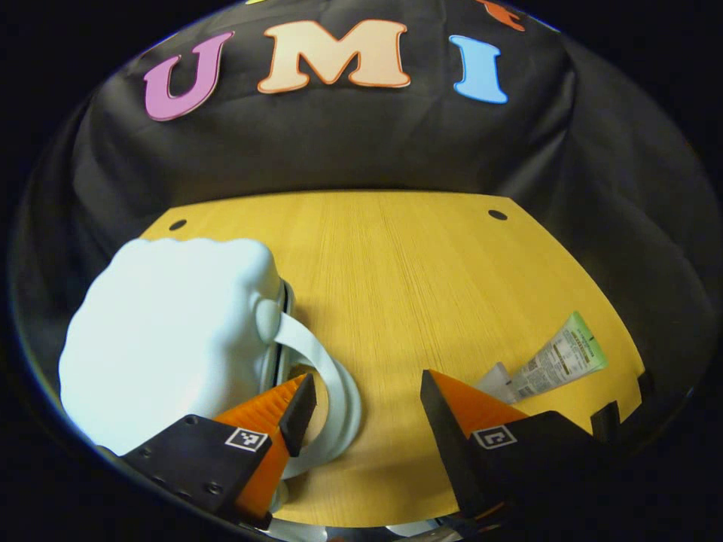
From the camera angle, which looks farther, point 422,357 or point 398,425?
point 422,357

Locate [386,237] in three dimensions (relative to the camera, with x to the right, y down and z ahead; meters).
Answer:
(0.048, -0.072, 0.451)

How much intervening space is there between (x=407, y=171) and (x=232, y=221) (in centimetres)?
46.2

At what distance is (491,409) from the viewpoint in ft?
0.28

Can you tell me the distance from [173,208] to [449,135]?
0.85m

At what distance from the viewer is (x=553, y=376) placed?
131 mm

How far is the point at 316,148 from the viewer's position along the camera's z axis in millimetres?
510

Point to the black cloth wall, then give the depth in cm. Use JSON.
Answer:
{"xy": [354, 143], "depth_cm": 50.7}

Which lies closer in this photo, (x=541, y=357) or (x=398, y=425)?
(x=541, y=357)

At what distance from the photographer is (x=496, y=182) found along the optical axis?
1.983 feet

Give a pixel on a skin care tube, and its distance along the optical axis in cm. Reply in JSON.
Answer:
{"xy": [549, 365], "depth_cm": 13.8}

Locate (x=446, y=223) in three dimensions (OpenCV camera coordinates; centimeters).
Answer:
(18.8, -12.1, 50.0)

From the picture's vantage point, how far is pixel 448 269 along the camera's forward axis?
38.3 centimetres

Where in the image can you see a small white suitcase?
(165,332)

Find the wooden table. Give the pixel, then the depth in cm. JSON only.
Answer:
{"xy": [398, 271], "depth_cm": 37.9}

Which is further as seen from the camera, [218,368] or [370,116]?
[370,116]

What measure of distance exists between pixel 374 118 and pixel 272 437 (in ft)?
2.04

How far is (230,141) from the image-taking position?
45.4 cm

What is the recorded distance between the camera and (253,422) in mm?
79

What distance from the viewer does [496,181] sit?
60.3 cm

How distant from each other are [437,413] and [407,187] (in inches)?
24.62
